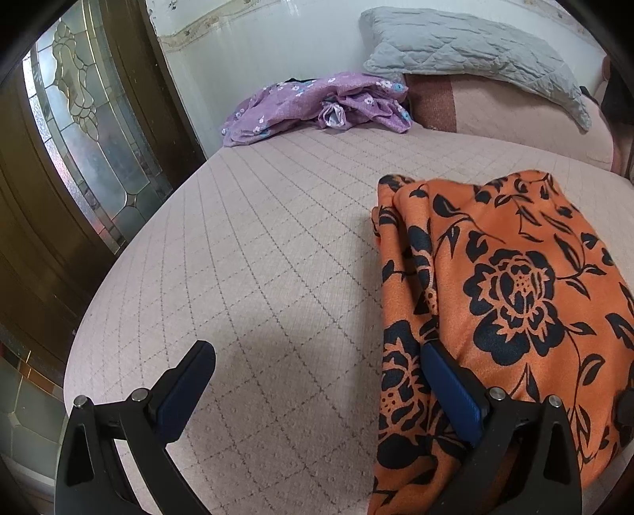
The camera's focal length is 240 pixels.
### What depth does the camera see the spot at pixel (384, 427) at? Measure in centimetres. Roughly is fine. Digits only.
8

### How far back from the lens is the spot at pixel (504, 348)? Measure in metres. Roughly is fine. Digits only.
0.08

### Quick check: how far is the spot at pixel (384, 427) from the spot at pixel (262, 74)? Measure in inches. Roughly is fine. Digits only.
40

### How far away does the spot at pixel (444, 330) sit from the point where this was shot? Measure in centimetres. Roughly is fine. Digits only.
10

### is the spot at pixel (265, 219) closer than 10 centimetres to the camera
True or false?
False

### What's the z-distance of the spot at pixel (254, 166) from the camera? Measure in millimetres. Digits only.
411

